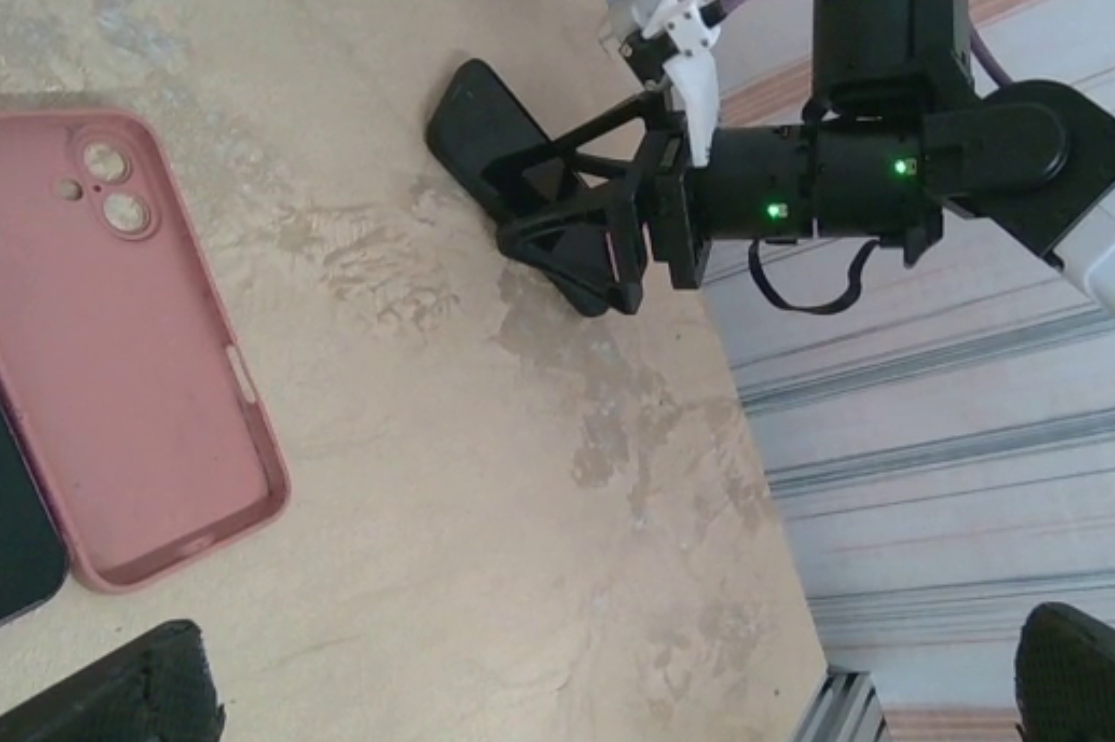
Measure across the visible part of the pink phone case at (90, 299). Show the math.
Real size ≈ 15.2 cm
Opposite edges: (8, 115), (204, 552)
Size in the image = sqrt((204 - 8)^2 + (552 - 115)^2) = 479 px
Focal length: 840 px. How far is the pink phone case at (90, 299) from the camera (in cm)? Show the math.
Distance = focal length * real size / size in the image = 840 * 15.2 / 479 = 26.7 cm
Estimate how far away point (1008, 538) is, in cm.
62.5
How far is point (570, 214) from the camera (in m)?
0.402
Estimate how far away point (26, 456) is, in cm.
24.1
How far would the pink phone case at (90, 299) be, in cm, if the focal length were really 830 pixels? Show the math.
Distance = focal length * real size / size in the image = 830 * 15.2 / 479 = 26.3 cm
